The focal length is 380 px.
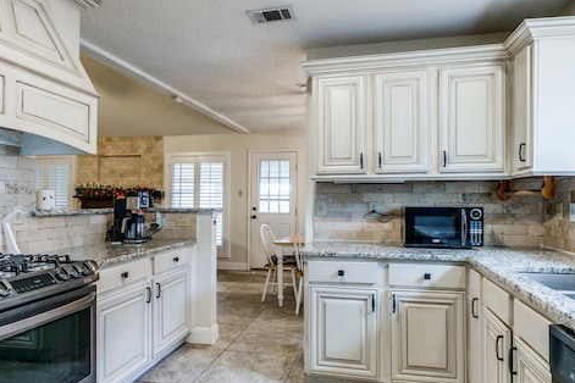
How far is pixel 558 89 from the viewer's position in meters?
2.11

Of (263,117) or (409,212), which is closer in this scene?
(409,212)

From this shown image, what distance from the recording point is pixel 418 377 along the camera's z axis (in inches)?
88.4

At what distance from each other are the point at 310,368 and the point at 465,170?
1.62 meters

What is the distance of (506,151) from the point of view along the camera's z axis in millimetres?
2404

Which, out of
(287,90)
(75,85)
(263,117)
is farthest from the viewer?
(263,117)

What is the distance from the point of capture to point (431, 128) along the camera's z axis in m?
2.52

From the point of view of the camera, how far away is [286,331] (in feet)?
11.5

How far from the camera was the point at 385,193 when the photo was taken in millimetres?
2880

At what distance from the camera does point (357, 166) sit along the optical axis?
2.60 meters

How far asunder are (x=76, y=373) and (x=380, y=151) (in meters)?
2.13

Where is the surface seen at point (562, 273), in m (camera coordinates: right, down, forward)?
(1.33, 0.40, 1.83)

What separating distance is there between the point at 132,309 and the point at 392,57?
2.33 m

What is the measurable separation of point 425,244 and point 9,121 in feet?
7.94

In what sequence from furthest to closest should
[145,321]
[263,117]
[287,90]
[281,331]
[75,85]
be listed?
[263,117] > [287,90] > [281,331] > [145,321] > [75,85]

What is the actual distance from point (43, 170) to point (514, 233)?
7.95 meters

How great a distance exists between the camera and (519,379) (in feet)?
4.85

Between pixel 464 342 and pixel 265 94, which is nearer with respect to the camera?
pixel 464 342

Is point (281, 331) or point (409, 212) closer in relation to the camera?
point (409, 212)

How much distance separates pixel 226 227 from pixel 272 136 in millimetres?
1811

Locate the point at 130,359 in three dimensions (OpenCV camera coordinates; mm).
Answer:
(-984, 1050, 2357)

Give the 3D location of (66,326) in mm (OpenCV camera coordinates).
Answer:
(-1016, 621, 1740)

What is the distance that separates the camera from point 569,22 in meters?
2.06
